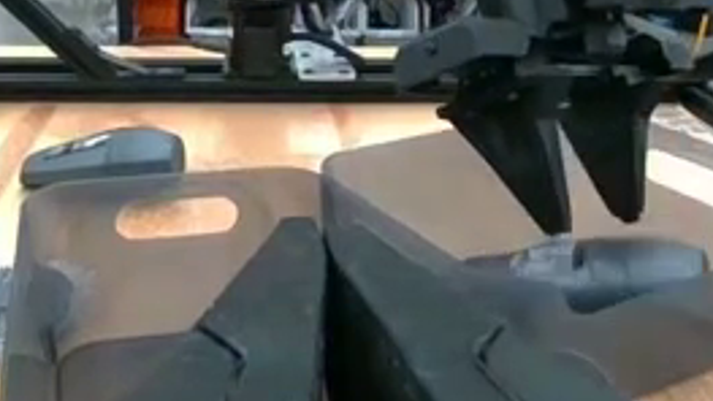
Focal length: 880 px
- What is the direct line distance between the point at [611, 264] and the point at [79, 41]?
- 0.496 m
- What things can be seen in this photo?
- There are dark gripper fingers in front, another black robot gripper, translucent greyish panels or bins, one with an oval handle hole, a couple of grey rounded objects, and a wooden table with a dark frame behind it.
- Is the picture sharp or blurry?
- The picture is rather blurry and low in resolution, with fine details smeared.
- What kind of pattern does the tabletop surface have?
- A light wood grain
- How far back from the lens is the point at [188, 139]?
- 0.672 m
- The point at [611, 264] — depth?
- 0.435 m
